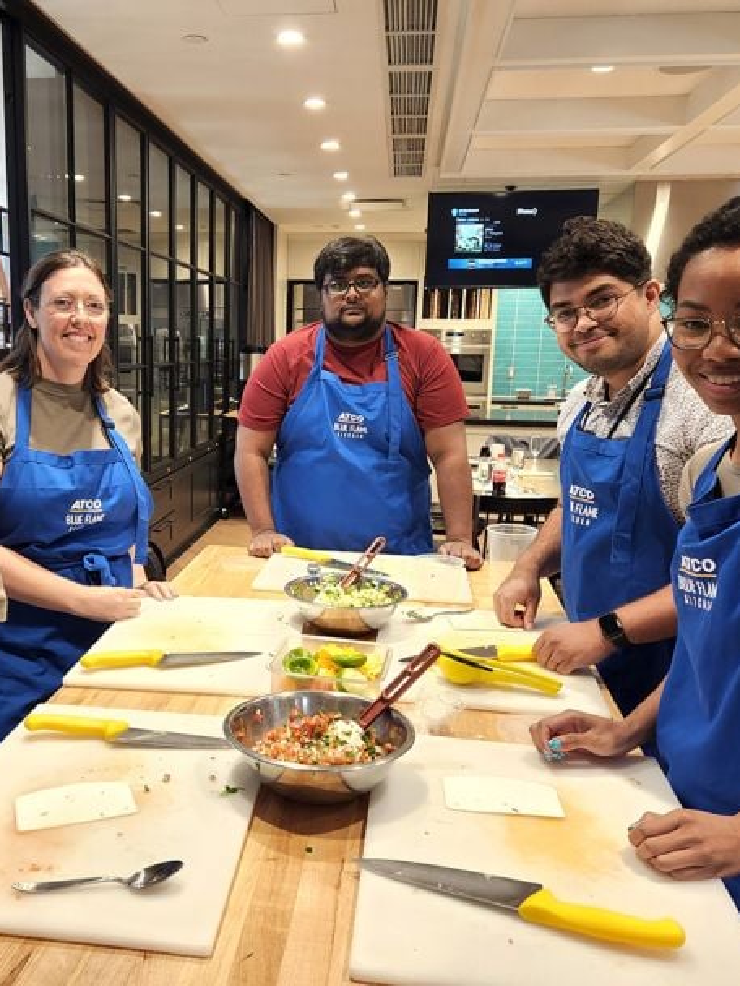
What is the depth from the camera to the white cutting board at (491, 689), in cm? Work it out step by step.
Edge pixels: (402, 699), (605, 692)
Real size across the line of sight ≈ 33.8 cm
Size in pixels = √((605 - 402)² + (699 - 692)²) = 203 px
Focal length ≈ 830 px
Depth = focal length × real size / size in pixels = 830 × 33.8 / 203 = 138.2 cm
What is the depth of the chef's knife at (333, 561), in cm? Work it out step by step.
Edge pixels: (284, 546), (387, 576)
Real size across the line of sight ≈ 28.2 cm
Size in pixels = √((387 - 284)² + (576 - 546)²) = 107 px
Depth = focal length × real size / size in pixels = 830 × 28.2 / 107 = 218.7 cm
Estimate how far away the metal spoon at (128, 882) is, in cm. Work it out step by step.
Edge pixels: (15, 891), (184, 865)
Real size across the line of sight ≈ 18.2 cm
Size in pixels = √((184 - 15)² + (891 - 865)²) = 171 px
Depth = focal length × real size / size in pixels = 830 × 18.2 / 171 = 88.3 cm
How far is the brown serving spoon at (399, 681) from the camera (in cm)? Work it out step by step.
Edge pixels: (437, 644), (359, 725)
Real size across the line of sight ≈ 15.6 cm
Size in pixels = √((437 - 359)² + (725 - 644)²) = 112 px
Depth = focal length × real size / size in pixels = 830 × 15.6 / 112 = 115.6 cm
